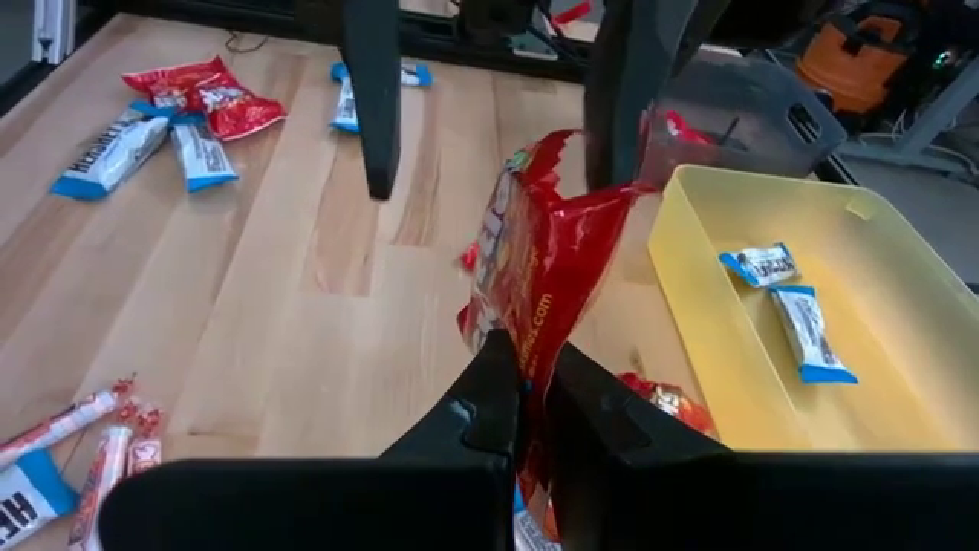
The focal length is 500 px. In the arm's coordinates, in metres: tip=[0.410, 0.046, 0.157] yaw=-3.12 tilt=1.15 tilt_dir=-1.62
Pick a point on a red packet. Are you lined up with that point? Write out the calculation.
Red packet: pixel (528, 306)
Spot straight below the gripper: (535, 357)
Gap right in the picture ≈ -0.008 m
Gap up in the picture ≈ -0.010 m, after correcting for the viewing angle (in raw pixels, the point is above the landing spot)
Picture right, in the arm's axes = (cos(yaw), sin(yaw)) = (cos(-3.12), sin(-3.12)) = (-1.000, -0.022)
Picture up, in the arm's axes = (-sin(yaw), cos(yaw)) = (0.022, -1.000)
Move = gap right × picture right + gap up × picture up = -0.008 × (-1.000, -0.022) + (-0.010) × (0.022, -1.000) = (0.008, 0.010) m
Goal = tip + move = (0.410, 0.046) + (0.008, 0.010) = (0.418, 0.056) m
Distance to move = √(0.008² + 0.010²) = 0.013 m
Lined up (within 0.02 m)? 0.013 < 0.02, so yes
